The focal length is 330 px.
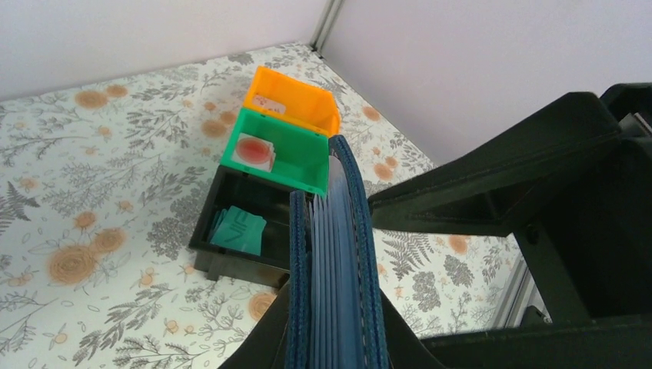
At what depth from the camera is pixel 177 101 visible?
1.848 ft

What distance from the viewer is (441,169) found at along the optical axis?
0.108 meters

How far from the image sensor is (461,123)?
737mm

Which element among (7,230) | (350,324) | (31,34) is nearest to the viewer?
(350,324)

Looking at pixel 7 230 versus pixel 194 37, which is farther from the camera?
pixel 194 37

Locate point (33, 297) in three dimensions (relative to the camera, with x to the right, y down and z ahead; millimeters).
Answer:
(-299, 116, 336)

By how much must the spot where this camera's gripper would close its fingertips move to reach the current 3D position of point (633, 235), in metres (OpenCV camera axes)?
(0.091, -0.019, 0.005)

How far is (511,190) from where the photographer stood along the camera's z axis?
0.127 meters

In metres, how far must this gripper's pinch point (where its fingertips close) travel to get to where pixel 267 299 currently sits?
0.358

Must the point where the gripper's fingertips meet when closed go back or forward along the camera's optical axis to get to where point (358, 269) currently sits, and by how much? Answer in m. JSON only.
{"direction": "back", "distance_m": 0.030}

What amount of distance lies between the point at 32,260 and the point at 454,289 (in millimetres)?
575

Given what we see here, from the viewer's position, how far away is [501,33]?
0.621 m

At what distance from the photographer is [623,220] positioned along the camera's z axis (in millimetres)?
102

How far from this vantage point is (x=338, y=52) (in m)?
0.861

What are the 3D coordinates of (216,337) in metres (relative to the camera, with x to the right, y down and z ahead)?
(-0.127, 0.176, 0.378)

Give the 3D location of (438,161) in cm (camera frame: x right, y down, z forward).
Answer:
(27.0, -5.3, 80.8)

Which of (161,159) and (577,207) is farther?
(161,159)

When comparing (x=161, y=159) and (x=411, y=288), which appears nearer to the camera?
(x=161, y=159)

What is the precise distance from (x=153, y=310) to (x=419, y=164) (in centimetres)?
56.1

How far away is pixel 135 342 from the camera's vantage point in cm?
34.6

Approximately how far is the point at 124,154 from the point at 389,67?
59.0 centimetres

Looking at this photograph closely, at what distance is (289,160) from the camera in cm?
56.7

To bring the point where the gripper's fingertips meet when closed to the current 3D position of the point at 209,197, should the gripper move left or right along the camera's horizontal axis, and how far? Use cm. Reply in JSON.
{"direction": "left", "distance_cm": 14.1}

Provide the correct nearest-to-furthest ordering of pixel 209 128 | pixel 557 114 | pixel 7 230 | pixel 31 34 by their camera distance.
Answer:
pixel 557 114 < pixel 7 230 < pixel 31 34 < pixel 209 128

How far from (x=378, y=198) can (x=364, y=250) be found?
46mm

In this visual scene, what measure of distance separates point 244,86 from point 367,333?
0.653 m

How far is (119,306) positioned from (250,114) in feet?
0.978
